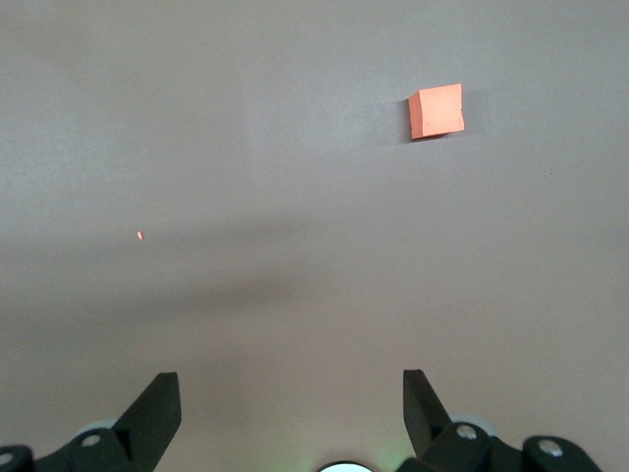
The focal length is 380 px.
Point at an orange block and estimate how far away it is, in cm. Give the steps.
Pixel: (435, 108)
Opposite edges: (410, 115), (461, 107)
Apparent span = √((461 − 410)² + (115 − 107)²) = 52 px
Physical span ≈ 7.3 cm
Distance = focal length × physical span / apparent span = 380 × 7.3 / 52 = 53.3 cm
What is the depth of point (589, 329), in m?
0.651
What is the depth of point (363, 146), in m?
0.595
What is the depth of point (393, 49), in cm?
56.7
